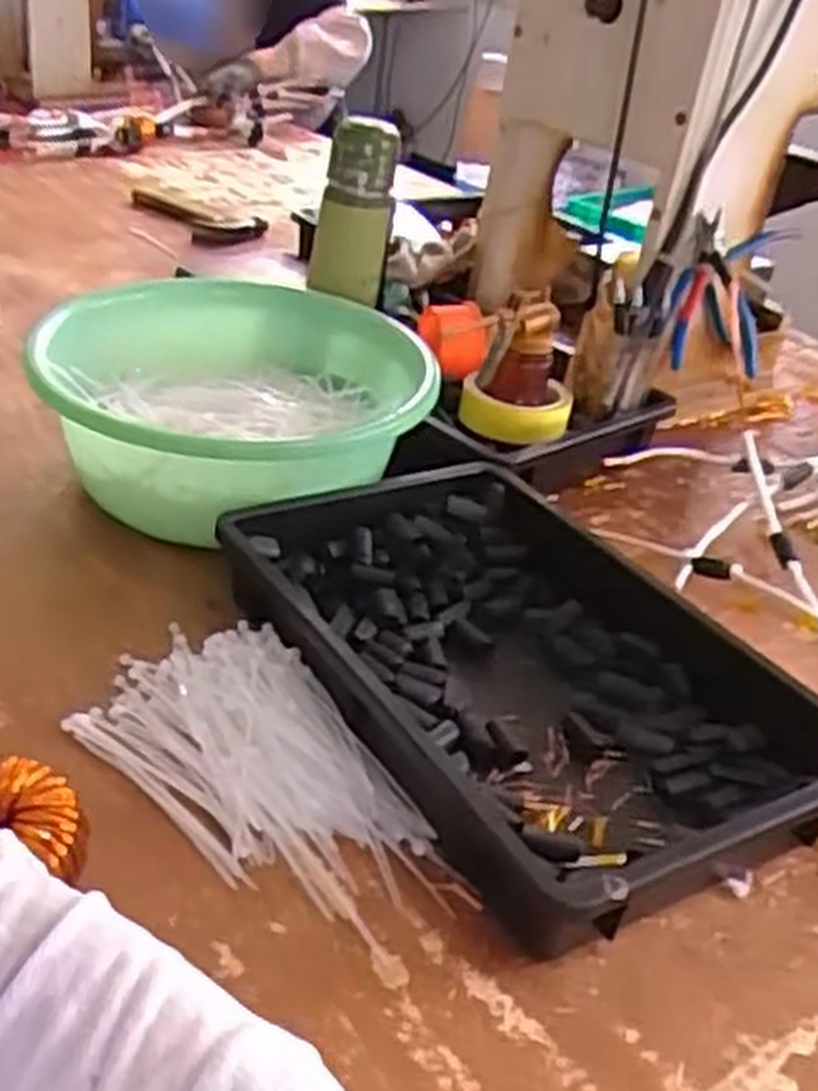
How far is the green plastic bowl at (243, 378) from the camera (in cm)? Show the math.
Edges: (29, 384), (441, 384)
True size ~ 32.9 cm
Size in the image = 441 - 29 = 412 px
Focal length ~ 1110 px
Depth = focal length * true size / size in the image = 1110 * 32.9 / 412 = 88.6 cm
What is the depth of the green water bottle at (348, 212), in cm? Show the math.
Edges: (375, 118), (341, 298)
True size ~ 17.6 cm
Size in the image = sqrt((375 - 341)**2 + (298 - 118)**2) = 183 px
Depth = focal length * true size / size in the image = 1110 * 17.6 / 183 = 106.8 cm
